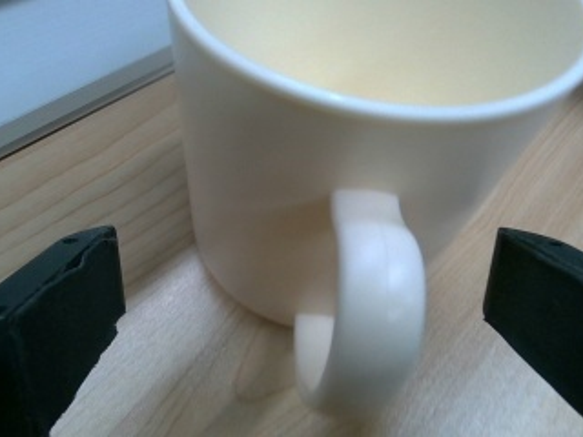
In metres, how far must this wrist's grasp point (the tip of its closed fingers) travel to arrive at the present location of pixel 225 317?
0.038

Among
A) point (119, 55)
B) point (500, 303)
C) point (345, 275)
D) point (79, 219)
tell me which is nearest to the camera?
point (345, 275)

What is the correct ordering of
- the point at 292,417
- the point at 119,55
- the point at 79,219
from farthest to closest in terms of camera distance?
1. the point at 119,55
2. the point at 79,219
3. the point at 292,417

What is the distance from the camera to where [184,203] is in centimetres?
15.4

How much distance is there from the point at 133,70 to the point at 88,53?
0.022m

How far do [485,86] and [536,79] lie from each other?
0.017 metres

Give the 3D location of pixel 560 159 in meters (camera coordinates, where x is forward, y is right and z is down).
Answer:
(0.193, 0.125, -0.028)

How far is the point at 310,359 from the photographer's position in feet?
0.327

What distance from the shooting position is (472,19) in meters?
0.107

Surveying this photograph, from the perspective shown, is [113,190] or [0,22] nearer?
[113,190]

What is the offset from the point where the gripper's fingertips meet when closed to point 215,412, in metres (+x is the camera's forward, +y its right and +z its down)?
(0.000, -0.023, 0.049)

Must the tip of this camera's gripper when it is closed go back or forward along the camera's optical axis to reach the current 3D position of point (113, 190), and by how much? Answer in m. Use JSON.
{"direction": "forward", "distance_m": 0.039}

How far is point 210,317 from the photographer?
130 millimetres

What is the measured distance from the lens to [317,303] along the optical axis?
10.3 cm

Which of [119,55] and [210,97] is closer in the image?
[210,97]

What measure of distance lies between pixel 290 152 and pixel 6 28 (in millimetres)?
192

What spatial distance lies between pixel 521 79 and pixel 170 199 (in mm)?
120

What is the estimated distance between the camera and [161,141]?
170 millimetres

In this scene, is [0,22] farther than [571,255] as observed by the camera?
Yes

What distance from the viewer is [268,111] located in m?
0.060

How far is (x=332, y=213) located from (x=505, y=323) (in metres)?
0.047

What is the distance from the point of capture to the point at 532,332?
0.078 meters

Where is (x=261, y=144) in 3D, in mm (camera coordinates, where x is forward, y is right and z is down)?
(67, -5, -12)

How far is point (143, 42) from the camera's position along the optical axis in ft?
0.596

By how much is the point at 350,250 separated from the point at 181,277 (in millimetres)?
91

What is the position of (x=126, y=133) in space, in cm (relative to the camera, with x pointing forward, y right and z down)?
(17.0, -7.3, -3.8)

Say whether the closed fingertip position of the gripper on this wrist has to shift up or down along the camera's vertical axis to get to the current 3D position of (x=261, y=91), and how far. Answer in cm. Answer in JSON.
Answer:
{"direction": "up", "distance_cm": 2.6}
